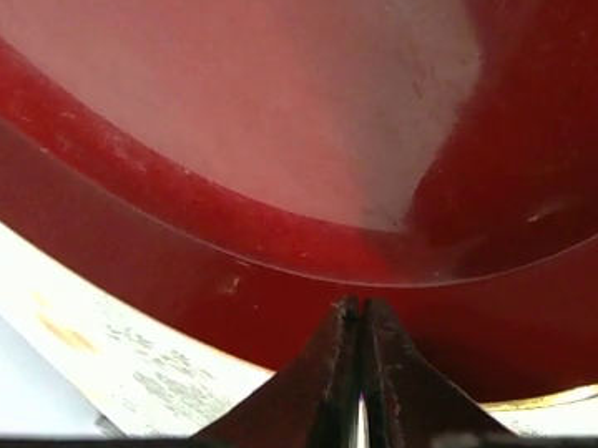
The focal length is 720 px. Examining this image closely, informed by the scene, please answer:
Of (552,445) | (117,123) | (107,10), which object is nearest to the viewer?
(552,445)

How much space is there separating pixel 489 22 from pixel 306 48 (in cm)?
3.9

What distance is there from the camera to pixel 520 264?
0.124 metres

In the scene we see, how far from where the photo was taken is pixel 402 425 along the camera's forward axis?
79mm

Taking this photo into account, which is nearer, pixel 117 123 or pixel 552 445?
pixel 552 445

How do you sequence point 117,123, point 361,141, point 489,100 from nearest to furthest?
point 489,100 < point 361,141 < point 117,123

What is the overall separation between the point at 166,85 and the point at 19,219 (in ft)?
0.222

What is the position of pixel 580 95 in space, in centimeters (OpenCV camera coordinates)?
(4.1, -1.9, 10.1)

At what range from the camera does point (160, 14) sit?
6.11 inches

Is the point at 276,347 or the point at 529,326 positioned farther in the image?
the point at 276,347

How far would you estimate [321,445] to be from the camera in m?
0.077

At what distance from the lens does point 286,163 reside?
16.0cm

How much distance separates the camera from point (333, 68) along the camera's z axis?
13.2 centimetres

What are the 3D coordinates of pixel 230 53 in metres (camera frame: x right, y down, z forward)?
(-0.014, -0.035, 0.148)

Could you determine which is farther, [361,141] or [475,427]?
[361,141]

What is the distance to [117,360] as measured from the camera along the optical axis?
1.459 ft

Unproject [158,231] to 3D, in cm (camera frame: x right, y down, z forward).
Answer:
(-3.7, 0.2, 19.7)

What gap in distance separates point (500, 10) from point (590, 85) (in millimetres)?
17

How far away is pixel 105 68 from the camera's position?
0.182 meters

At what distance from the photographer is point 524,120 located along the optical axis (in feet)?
0.362

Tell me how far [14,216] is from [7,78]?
0.038 meters

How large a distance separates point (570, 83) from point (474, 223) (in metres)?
0.037

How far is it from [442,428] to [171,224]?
130 millimetres
